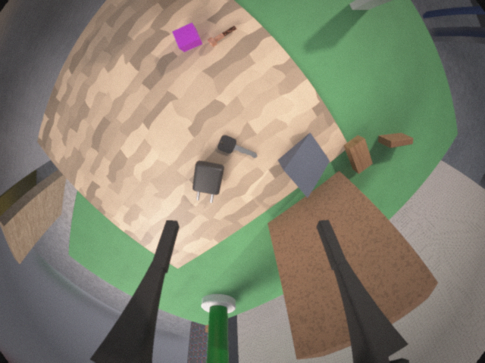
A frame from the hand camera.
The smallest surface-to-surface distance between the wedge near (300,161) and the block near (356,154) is 2.9 cm.
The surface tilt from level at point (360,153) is 0°.
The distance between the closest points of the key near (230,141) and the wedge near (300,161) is 2.7 cm.
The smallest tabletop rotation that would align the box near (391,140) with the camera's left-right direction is 11°.
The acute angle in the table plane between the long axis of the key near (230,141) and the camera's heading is 61°.
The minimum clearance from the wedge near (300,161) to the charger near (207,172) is 6.9 cm.
